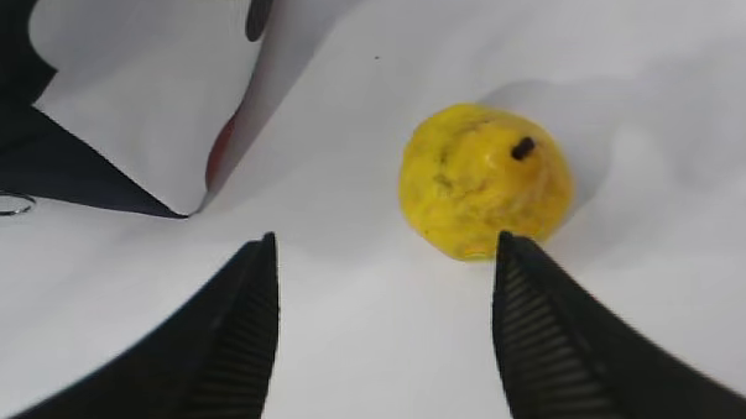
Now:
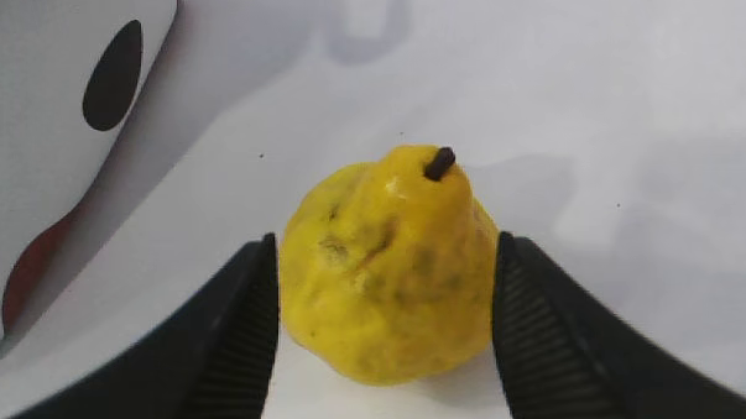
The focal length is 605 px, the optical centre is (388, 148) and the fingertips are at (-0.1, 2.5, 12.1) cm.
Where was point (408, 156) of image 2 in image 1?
[501, 140]
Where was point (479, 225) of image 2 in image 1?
[548, 173]
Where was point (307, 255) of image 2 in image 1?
[423, 182]
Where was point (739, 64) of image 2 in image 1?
out of view
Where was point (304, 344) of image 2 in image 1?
[421, 236]
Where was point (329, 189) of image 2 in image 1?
[438, 131]
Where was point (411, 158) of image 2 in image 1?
[503, 142]
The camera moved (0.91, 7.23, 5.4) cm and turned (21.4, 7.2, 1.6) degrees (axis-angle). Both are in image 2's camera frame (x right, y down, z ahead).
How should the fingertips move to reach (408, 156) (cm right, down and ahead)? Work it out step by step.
Match in image 1: (501, 140)
Lens distortion: small
Corrected for the turn = (501, 140) rotated by (-21.4, -7.2, -1.6) degrees = (431, 372)
Disparity in y = 372 - 156 = 216 px
Pixels from centre = 372 - 148 = 224 px
Depth = (focal length * move down - pixels from centre * move ahead) / disparity = (605 * 7.23 - 224 * 5.4) / 216 = (4374.15 - 1209.6) / 216 = 3164.55 / 216 = 14.7 cm
Right of the camera = (x - centre x) * depth / focal length = (408 - 388) * 14.7 / 605 = 0.5 cm
Down from the camera = (y - centre y) * depth / focal length = (156 - 148) * 14.7 / 605 = 0.2 cm
From the fingertips = (right, down, depth) - fingertips = (0.5, 0.2, 14.7) - (-0.1, 2.5, 12.1) = (0.6, -2.3, 2.6) cm
Between the fingers? no
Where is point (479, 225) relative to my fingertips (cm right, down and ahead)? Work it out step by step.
Match in image 1: (548, 173)
Lens distortion: small
Corrected for the turn = (548, 173) rotated by (-21.4, -7.2, -1.6) degrees = (482, 407)
Disparity in y = 407 - 225 = 182 px
Pixels from centre = 407 - 148 = 259 px
Depth = (focal length * move down - pixels from centre * move ahead) / disparity = (605 * 7.23 - 259 * 5.4) / 182 = (4374.15 - 1398.6) / 182 = 2975.55 / 182 = 16.3 cm
Right of the camera = (x - centre x) * depth / focal length = (479 - 388) * 16.3 / 605 = 2.5 cm
Down from the camera = (y - centre y) * depth / focal length = (225 - 148) * 16.3 / 605 = 2.1 cm
From the fingertips = (right, down, depth) - fingertips = (2.5, 2.1, 16.3) - (-0.1, 2.5, 12.1) = (2.6, -0.4, 4.2) cm
Between the fingers? no
